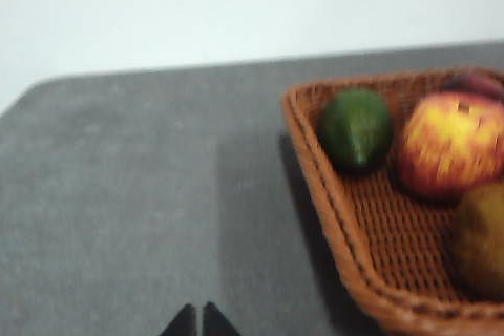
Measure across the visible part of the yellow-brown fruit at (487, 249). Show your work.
Physical size ≈ 6.1 cm
Opposite edges: (487, 184), (487, 297)
Apparent size = 297 - 184 = 113 px
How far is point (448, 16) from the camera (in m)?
0.668
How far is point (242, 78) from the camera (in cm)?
64.1
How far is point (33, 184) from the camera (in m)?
0.436
